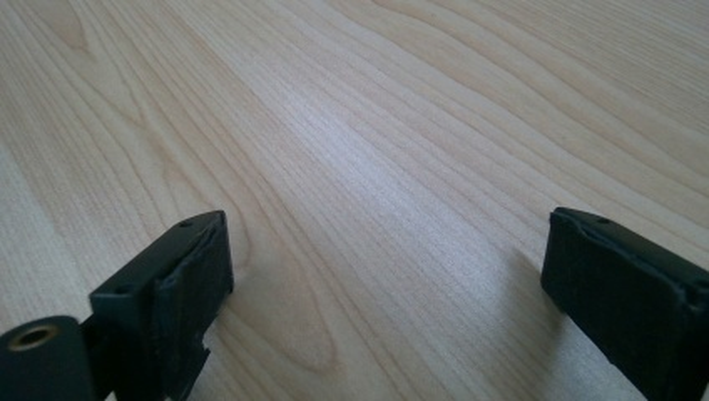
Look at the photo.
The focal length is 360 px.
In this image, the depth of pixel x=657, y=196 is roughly 4.4 inches.
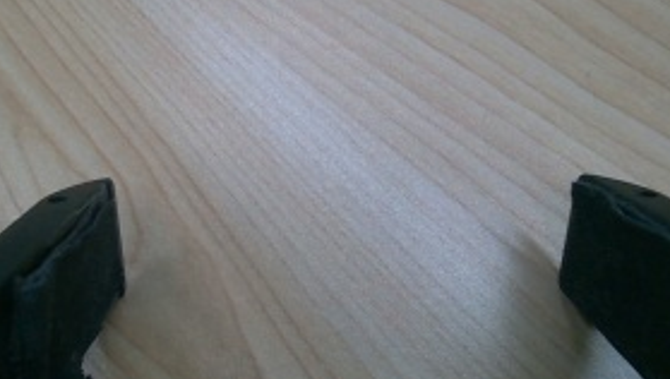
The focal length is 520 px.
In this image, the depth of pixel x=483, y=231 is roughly 4.2 inches.
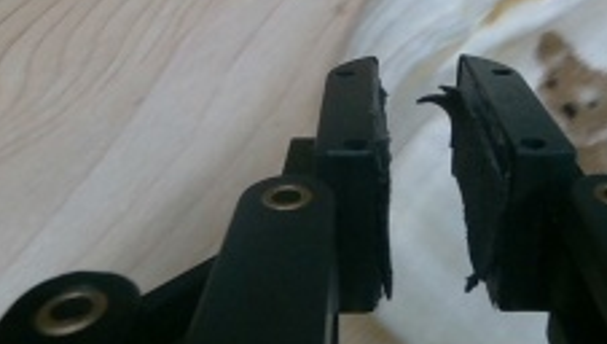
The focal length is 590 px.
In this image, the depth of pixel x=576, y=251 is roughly 2.7 inches.
